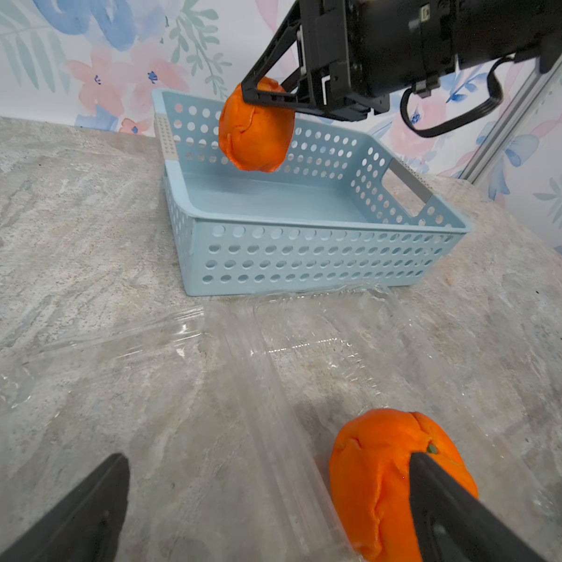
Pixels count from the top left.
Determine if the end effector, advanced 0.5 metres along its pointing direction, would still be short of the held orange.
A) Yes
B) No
B

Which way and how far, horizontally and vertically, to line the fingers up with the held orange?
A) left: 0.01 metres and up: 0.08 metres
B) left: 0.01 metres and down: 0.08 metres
A

